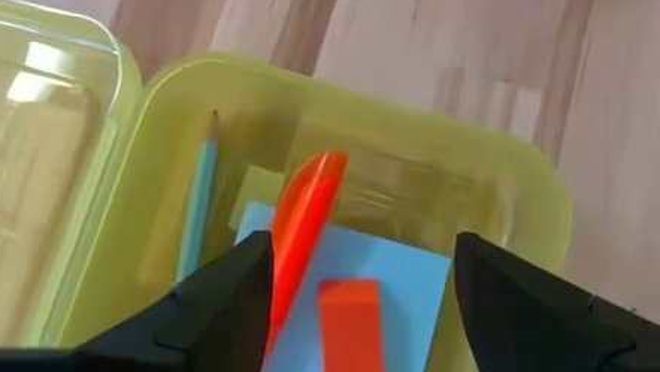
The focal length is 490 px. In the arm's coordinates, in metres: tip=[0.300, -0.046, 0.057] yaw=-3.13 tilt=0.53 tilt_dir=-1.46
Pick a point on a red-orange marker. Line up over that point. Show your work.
Red-orange marker: at (302, 223)
Spot straight below the gripper: (368, 259)
Gap right in the image ≈ -0.023 m
Gap up in the image ≈ 0.012 m
Image right, in the arm's axes = (cos(yaw), sin(yaw)) = (cos(-3.13), sin(-3.13)) = (-1.000, -0.012)
Image up, in the arm's axes = (-sin(yaw), cos(yaw)) = (0.012, -1.000)
Move = gap right × image right + gap up × image up = -0.023 × (-1.000, -0.012) + 0.012 × (0.012, -1.000) = (0.023, -0.012) m
Goal = tip + move = (0.300, -0.046) + (0.023, -0.012) = (0.323, -0.058) m
Length of the move = √(0.023² + (-0.012)²) = 0.026 m
Lined up before the move (within 0.02 m)? 0.026 ≥ 0.02, so no
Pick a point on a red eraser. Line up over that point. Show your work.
Red eraser: at (350, 351)
Spot straight below the gripper: (368, 259)
Gap right in the image ≈ -0.006 m
Gap up in the image ≈ -0.032 m
Image right, in the arm's axes = (cos(yaw), sin(yaw)) = (cos(-3.13), sin(-3.13)) = (-1.000, -0.012)
Image up, in the arm's axes = (-sin(yaw), cos(yaw)) = (0.012, -1.000)
Move = gap right × image right + gap up × image up = -0.006 × (-1.000, -0.012) + (-0.032) × (0.012, -1.000) = (0.006, 0.032) m
Goal = tip + move = (0.300, -0.046) + (0.006, 0.032) = (0.306, -0.014) m
Length of the move = √(0.006² + 0.032²) = 0.033 m
Lined up before the move (within 0.02 m)? 0.033 ≥ 0.02, so no
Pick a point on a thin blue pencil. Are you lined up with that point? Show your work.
Thin blue pencil: at (202, 205)
Spot straight below the gripper: (368, 259)
Gap right in the image ≈ -0.063 m
Gap up in the image ≈ 0.020 m
Image right, in the arm's axes = (cos(yaw), sin(yaw)) = (cos(-3.13), sin(-3.13)) = (-1.000, -0.012)
Image up, in the arm's axes = (-sin(yaw), cos(yaw)) = (0.012, -1.000)
Move = gap right × image right + gap up × image up = -0.063 × (-1.000, -0.012) + 0.020 × (0.012, -1.000) = (0.063, -0.019) m
Goal = tip + move = (0.300, -0.046) + (0.063, -0.019) = (0.363, -0.065) m
Length of the move = √(0.063² + (-0.019)²) = 0.066 m
Lined up (within 0.02 m)? 0.066 ≥ 0.02, so no
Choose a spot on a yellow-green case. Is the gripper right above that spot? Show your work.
Yellow-green case: at (341, 124)
Spot straight below the gripper: (368, 259)
Gap right in the image ≈ -0.009 m
Gap up in the image ≈ 0.053 m
Image right, in the arm's axes = (cos(yaw), sin(yaw)) = (cos(-3.13), sin(-3.13)) = (-1.000, -0.012)
Image up, in the arm's axes = (-sin(yaw), cos(yaw)) = (0.012, -1.000)
Move = gap right × image right + gap up × image up = -0.009 × (-1.000, -0.012) + 0.053 × (0.012, -1.000) = (0.010, -0.053) m
Goal = tip + move = (0.300, -0.046) + (0.010, -0.053) = (0.310, -0.099) m
Length of the move = √(0.010² + (-0.053)²) = 0.054 m
Lined up (within 0.02 m)? 0.054 ≥ 0.02, so no
